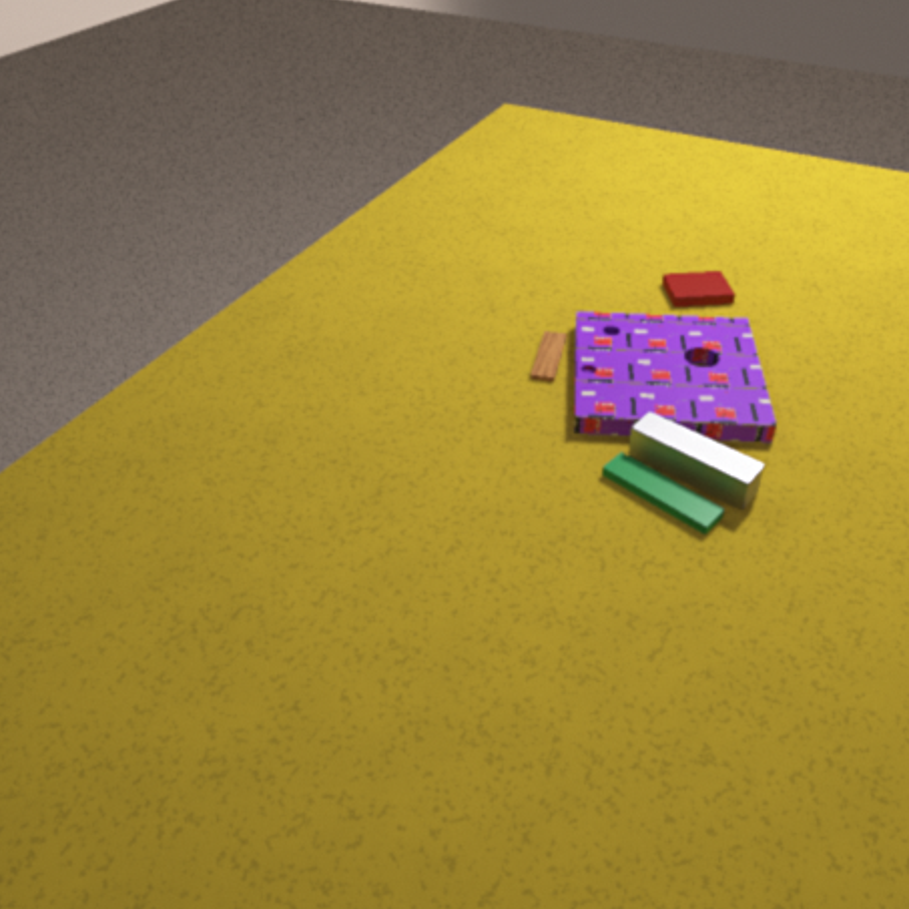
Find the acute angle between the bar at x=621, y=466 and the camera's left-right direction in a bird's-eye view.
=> 45 deg.
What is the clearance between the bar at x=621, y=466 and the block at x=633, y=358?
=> 39 mm.
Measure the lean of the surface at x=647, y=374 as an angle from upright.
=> 90 deg.
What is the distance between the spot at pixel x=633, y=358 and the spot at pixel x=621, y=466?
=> 171 mm.
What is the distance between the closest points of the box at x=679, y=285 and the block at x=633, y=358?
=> 53 mm.
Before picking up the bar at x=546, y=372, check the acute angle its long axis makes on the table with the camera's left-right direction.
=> 76 deg.
